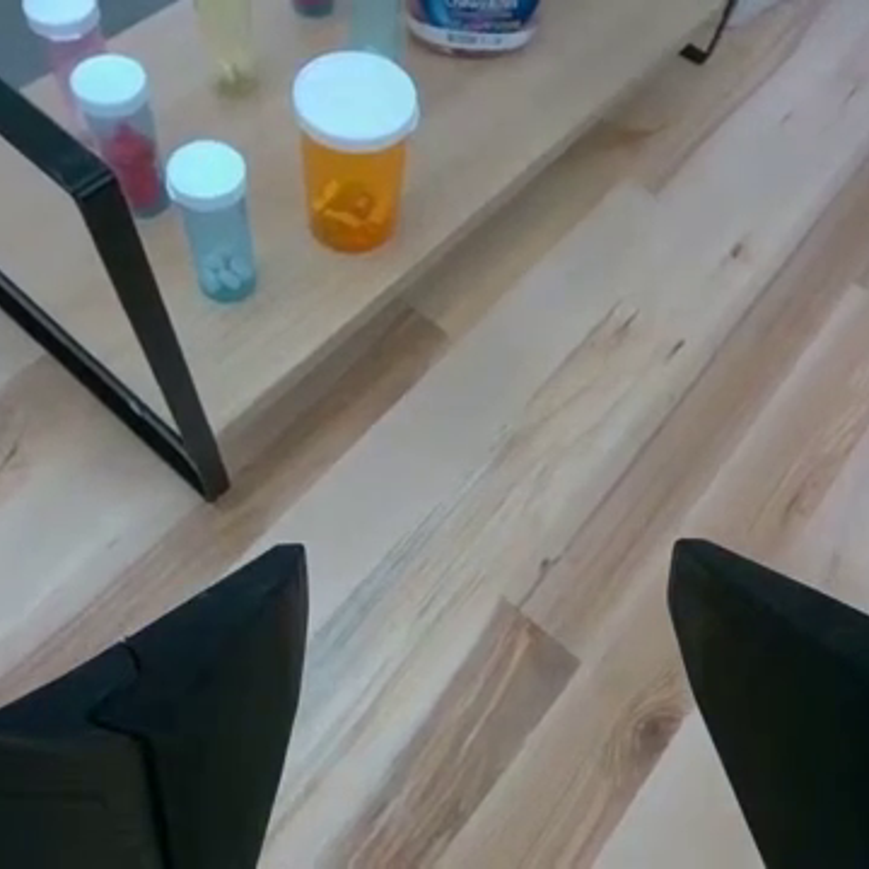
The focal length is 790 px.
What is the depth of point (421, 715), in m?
0.298
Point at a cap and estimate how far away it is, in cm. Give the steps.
Position in the image: (353, 88)
Opposite edges: (295, 101), (416, 101)
Size in the image = 416 − 295 = 121 px
Actual size ≈ 4.4 cm
Distance = focal length × actual size / size in the image = 790 × 4.4 / 121 = 28.7 cm
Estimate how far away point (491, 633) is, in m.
0.314
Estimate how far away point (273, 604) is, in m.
0.086
